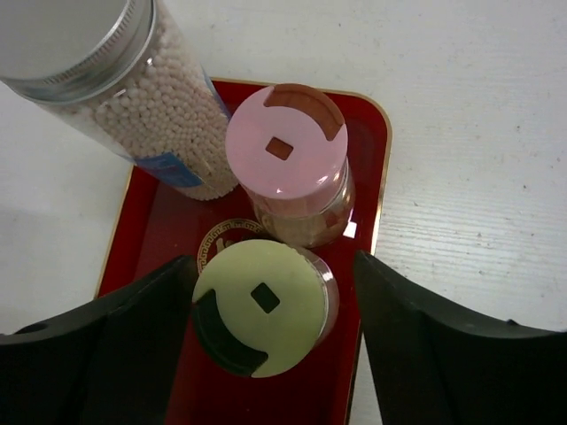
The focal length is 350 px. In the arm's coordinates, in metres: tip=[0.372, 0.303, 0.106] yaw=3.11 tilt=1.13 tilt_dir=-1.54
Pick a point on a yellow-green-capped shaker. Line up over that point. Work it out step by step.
Yellow-green-capped shaker: pixel (264, 305)
Going straight down, the gripper lands at: (273, 260)
Offset right in the picture ~ 0.002 m
Offset up in the picture ~ -0.018 m
Picture right, in the arm's axes = (cos(yaw), sin(yaw)) = (cos(3.11), sin(3.11)) = (-1.000, 0.032)
Picture up, in the arm's axes = (-sin(yaw), cos(yaw)) = (-0.032, -1.000)
Move = offset right * picture right + offset up * picture up = 0.002 * (-1.000, 0.032) + (-0.018) * (-0.032, -1.000) = (-0.001, 0.018) m
Goal = tip + move = (0.372, 0.303) + (-0.001, 0.018) = (0.371, 0.321) m
Length of the move = sqrt((-0.001)**2 + 0.018**2) = 0.018 m
Lined up to begin with (within 0.02 m)? 0.018 < 0.02, so yes
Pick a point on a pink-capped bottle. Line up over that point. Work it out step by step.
Pink-capped bottle: pixel (285, 150)
Going straight down, the gripper lands at: (273, 260)
Offset right in the picture ~ 0.010 m
Offset up in the picture ~ 0.036 m
Picture right, in the arm's axes = (cos(yaw), sin(yaw)) = (cos(3.11), sin(3.11)) = (-1.000, 0.032)
Picture up, in the arm's axes = (-sin(yaw), cos(yaw)) = (-0.032, -1.000)
Move = offset right * picture right + offset up * picture up = 0.010 * (-1.000, 0.032) + 0.036 * (-0.032, -1.000) = (-0.011, -0.036) m
Goal = tip + move = (0.372, 0.303) + (-0.011, -0.036) = (0.361, 0.267) m
Length of the move = sqrt((-0.011)**2 + (-0.036)**2) = 0.038 m
Lined up to begin with (within 0.02 m)? 0.038 >= 0.02, so no
